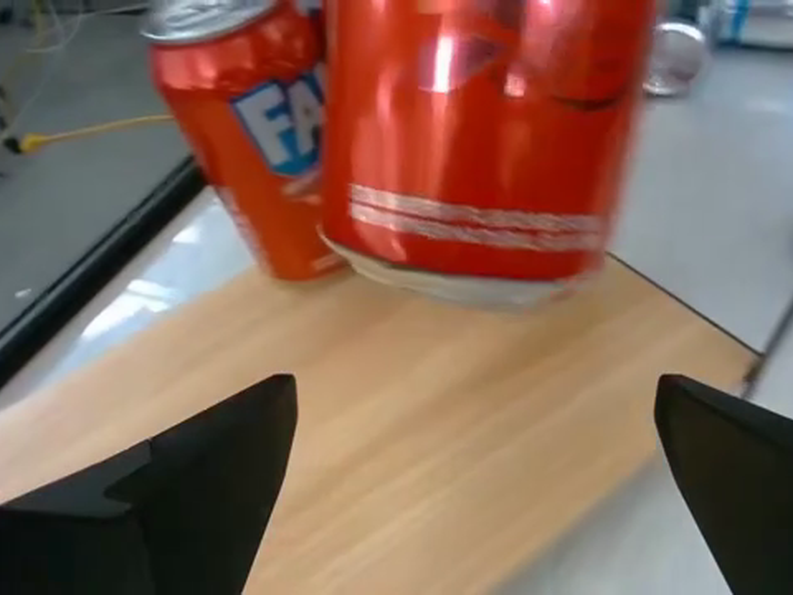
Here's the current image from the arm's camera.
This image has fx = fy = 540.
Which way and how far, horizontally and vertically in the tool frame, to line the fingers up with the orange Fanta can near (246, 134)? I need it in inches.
Left by 3.0 inches, then up by 1.8 inches
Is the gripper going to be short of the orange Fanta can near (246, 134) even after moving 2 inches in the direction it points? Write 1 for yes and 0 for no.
1
